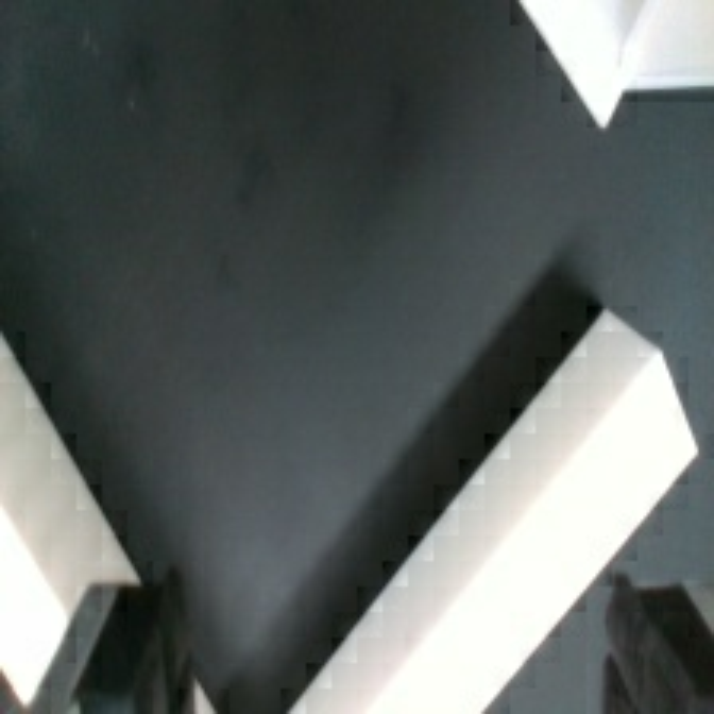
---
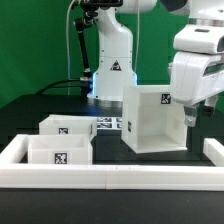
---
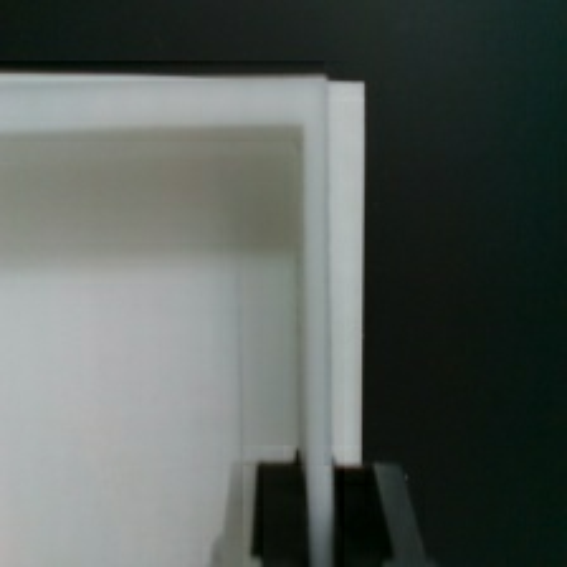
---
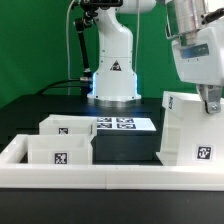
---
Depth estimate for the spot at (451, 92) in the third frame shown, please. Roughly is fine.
Approximately 19cm.
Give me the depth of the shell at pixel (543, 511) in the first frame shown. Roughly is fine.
I'd say 14cm.
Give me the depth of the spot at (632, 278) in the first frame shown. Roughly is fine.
Roughly 16cm.
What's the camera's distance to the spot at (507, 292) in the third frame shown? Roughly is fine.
Roughly 20cm.
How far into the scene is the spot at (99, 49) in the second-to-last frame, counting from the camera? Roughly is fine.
About 18cm from the camera.
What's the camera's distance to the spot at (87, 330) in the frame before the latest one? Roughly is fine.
Approximately 14cm.
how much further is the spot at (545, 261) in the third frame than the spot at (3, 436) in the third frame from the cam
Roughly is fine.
Estimated 6cm.
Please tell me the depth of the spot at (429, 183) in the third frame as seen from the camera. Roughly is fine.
Depth: 19cm.
